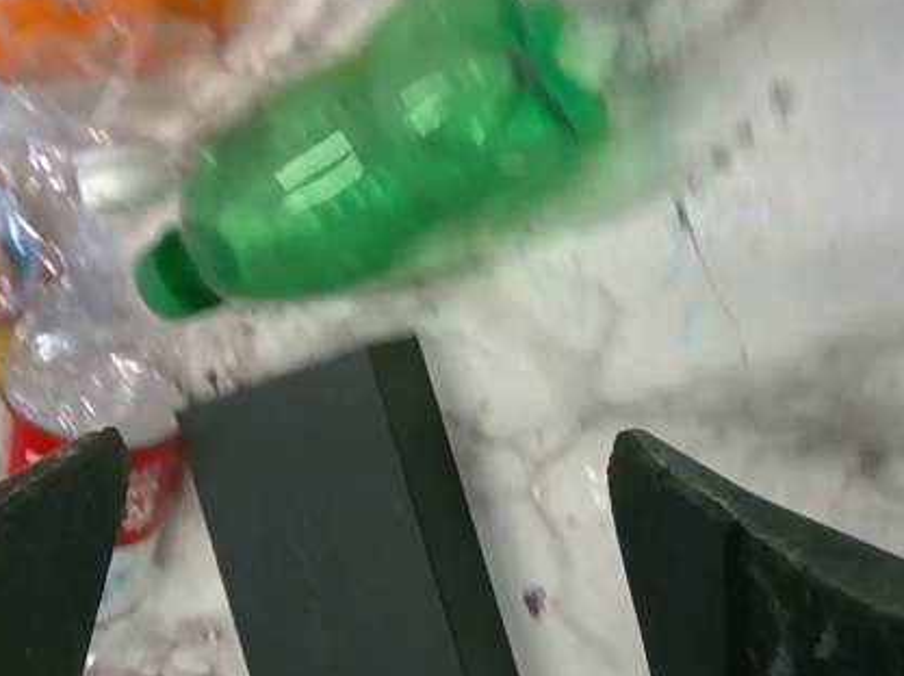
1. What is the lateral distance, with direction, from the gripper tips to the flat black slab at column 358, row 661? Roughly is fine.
left by 6 mm
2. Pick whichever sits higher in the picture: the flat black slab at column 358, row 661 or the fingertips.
the fingertips
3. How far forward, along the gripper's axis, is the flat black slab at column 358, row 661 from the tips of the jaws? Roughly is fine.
15 mm
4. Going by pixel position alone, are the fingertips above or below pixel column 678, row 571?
above
